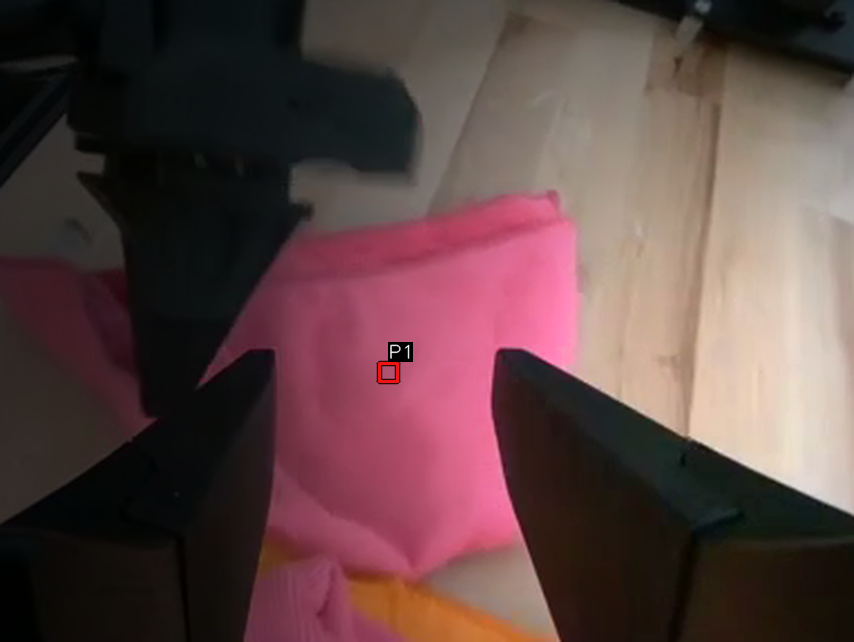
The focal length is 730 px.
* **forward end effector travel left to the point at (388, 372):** 6.9 inches
